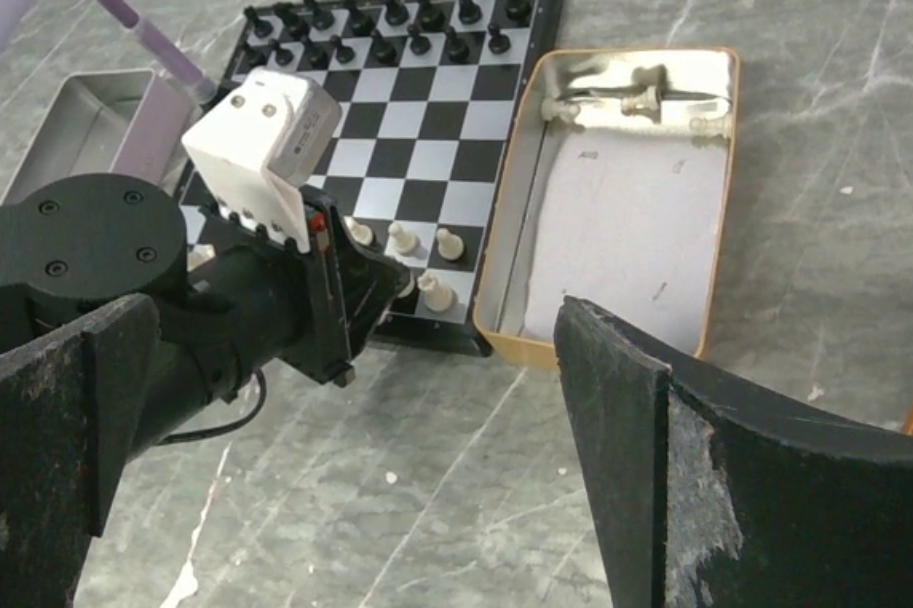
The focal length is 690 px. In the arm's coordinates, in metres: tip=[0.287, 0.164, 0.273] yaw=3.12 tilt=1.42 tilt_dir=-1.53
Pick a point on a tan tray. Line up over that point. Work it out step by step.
Tan tray: pixel (634, 146)
Going straight down, the gripper lands at: (561, 507)
Gap right in the picture ≈ 0.072 m
Gap up in the picture ≈ 0.210 m
Picture right, in the arm's axes = (cos(yaw), sin(yaw)) = (cos(3.12), sin(3.12)) = (-1.000, 0.022)
Picture up, in the arm's axes = (-sin(yaw), cos(yaw)) = (-0.022, -1.000)
Move = gap right * picture right + gap up * picture up = 0.072 * (-1.000, 0.022) + 0.210 * (-0.022, -1.000) = (-0.077, -0.208) m
New position = tip + move = (0.287, 0.164) + (-0.077, -0.208) = (0.210, -0.044) m
Distance to move = sqrt((-0.077)^2 + (-0.208)^2) = 0.222 m
Lined up to begin with (within 0.02 m)? 0.222 >= 0.02, so no
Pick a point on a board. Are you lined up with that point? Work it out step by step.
Board: pixel (409, 169)
Going straight down, the gripper lands at: (561, 507)
Gap right in the picture ≈ -0.073 m
Gap up in the picture ≈ 0.219 m
Picture right, in the arm's axes = (cos(yaw), sin(yaw)) = (cos(3.12), sin(3.12)) = (-1.000, 0.022)
Picture up, in the arm's axes = (-sin(yaw), cos(yaw)) = (-0.022, -1.000)
Move = gap right * picture right + gap up * picture up = -0.073 * (-1.000, 0.022) + 0.219 * (-0.022, -1.000) = (0.068, -0.221) m
New position = tip + move = (0.287, 0.164) + (0.068, -0.221) = (0.355, -0.057) m
Distance to move = sqrt(0.068^2 + (-0.221)^2) = 0.231 m
Lined up (within 0.02 m)? 0.231 >= 0.02, so no
